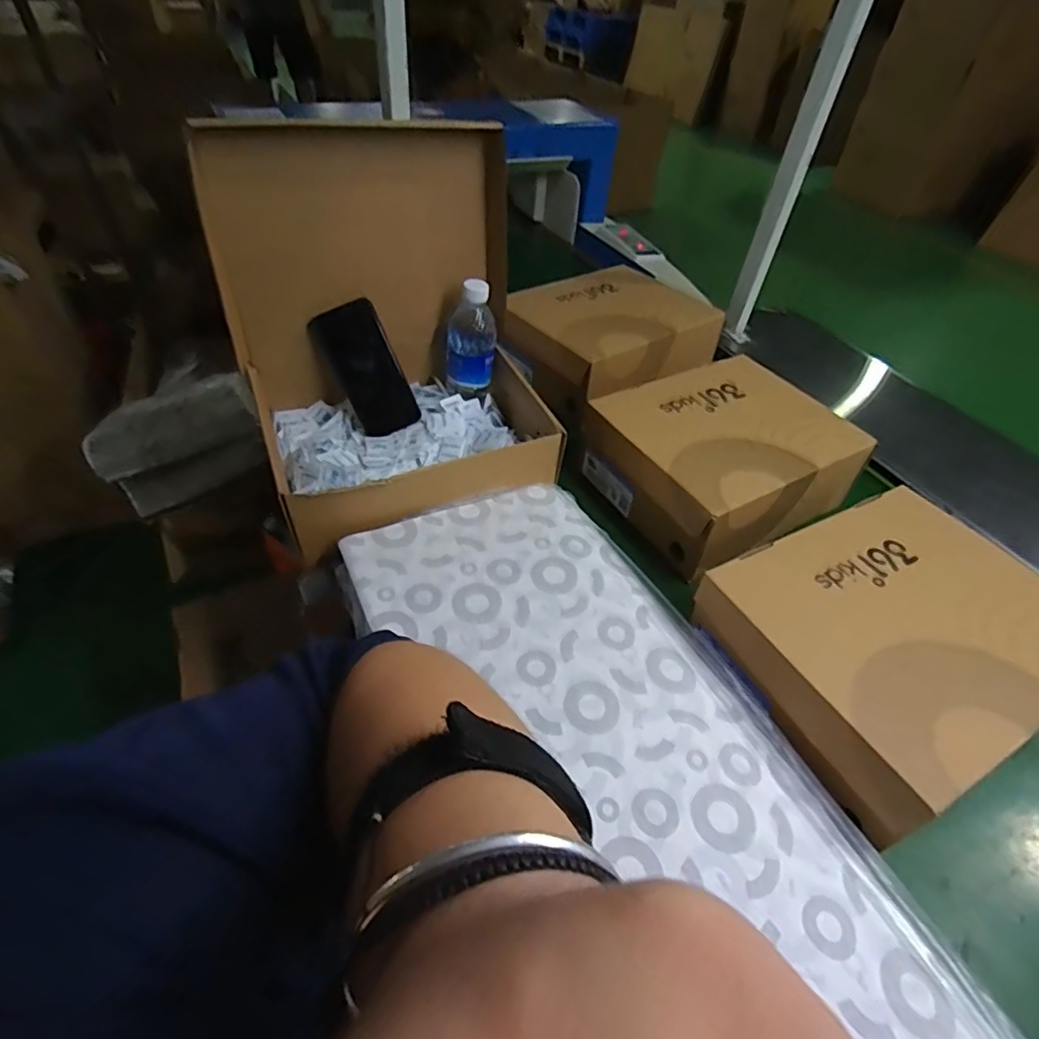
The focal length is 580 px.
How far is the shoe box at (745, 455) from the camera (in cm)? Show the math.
Endpoints: (581, 468), (874, 440)
Physical size: about 39.2 cm
Size in the image = sqrt((874 - 581)^2 + (468 - 440)^2) = 294 px
Depth = focal length * physical size / size in the image = 580 * 39.2 / 294 = 77.3 cm
